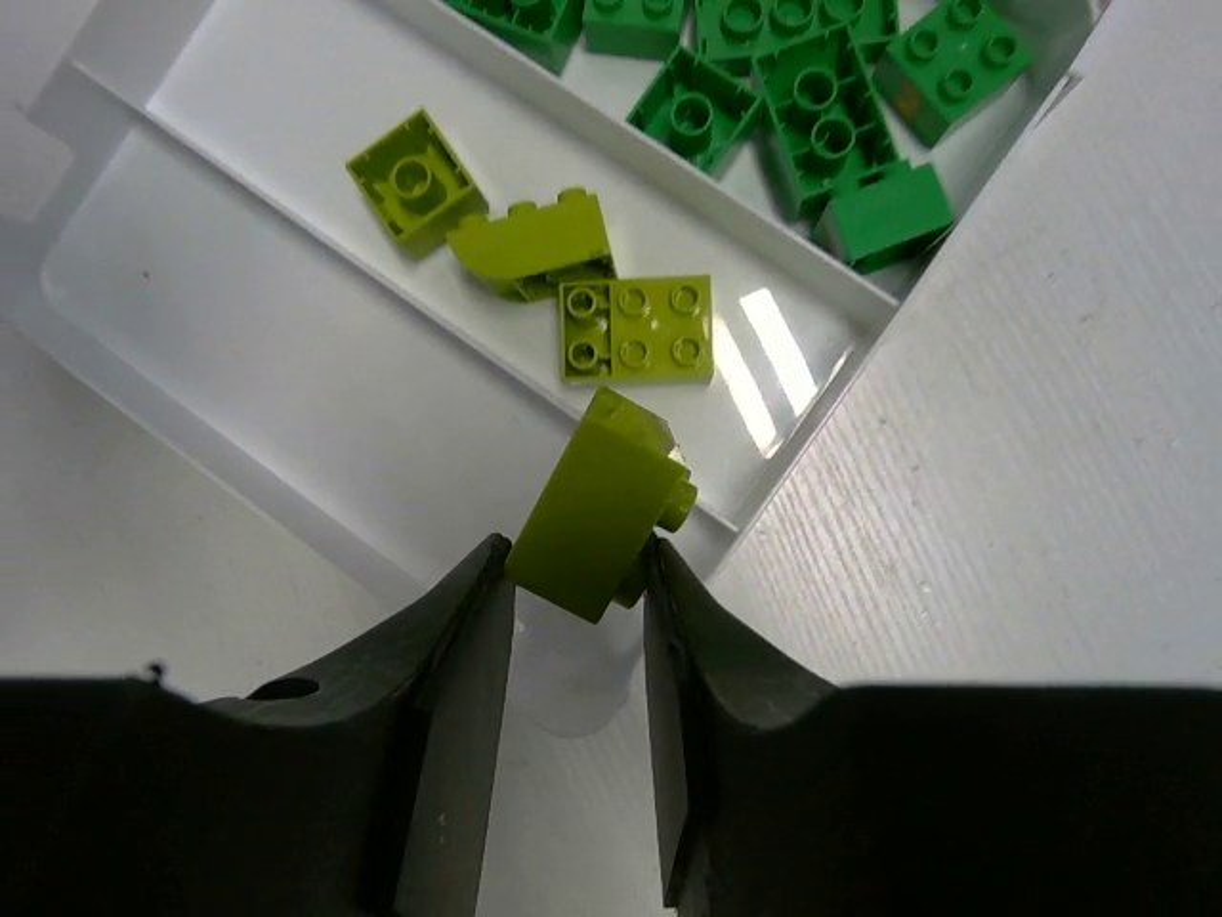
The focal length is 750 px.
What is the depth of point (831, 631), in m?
0.248
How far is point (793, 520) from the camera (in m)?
0.250
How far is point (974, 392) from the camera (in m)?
0.246
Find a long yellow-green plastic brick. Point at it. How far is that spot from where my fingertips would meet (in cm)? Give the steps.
Where the fingertips would meet: at (579, 553), depth ≈ 14.9 cm
Long yellow-green plastic brick: at (524, 253), depth ≈ 22.4 cm
Ahead = object depth - fingertip depth = 22.4 - 14.9 = 7.5 cm
Right of the fingertips ≈ -2.0 cm
Down from the fingertips ≈ -8.1 cm
Straight-line distance = √(ahead² + right² + down²) = √(7.5² + (-2.0)² + (-8.1)²) = 11.2 cm
